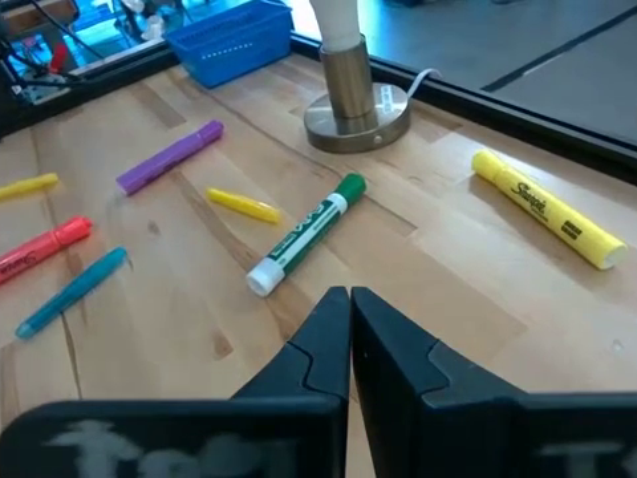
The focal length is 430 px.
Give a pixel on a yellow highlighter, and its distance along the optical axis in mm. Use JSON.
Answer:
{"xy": [548, 210], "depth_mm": 266}

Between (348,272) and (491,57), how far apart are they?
2531 mm

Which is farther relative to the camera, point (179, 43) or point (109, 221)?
point (179, 43)

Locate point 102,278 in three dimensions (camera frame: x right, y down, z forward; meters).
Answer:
(-0.160, 0.029, 0.319)

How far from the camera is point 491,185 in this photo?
12.41 inches

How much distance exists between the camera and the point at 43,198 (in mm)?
428

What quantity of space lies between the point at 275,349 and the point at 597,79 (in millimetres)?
2366

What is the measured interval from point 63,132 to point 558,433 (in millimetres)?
634

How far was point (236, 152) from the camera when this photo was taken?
421mm

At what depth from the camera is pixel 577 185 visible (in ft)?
0.983

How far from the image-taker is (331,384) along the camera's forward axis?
0.061 m

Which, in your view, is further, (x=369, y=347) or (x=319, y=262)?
(x=319, y=262)

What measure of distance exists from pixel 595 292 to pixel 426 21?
10.467 ft

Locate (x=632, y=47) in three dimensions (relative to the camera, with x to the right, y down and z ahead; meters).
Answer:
(1.589, -0.970, 2.173)

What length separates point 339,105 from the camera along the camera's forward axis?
383 mm

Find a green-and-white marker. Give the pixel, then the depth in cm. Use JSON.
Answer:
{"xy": [307, 233], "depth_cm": 29.3}

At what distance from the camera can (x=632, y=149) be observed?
0.291 meters

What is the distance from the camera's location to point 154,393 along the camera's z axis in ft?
0.793

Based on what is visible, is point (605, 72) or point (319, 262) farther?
point (605, 72)
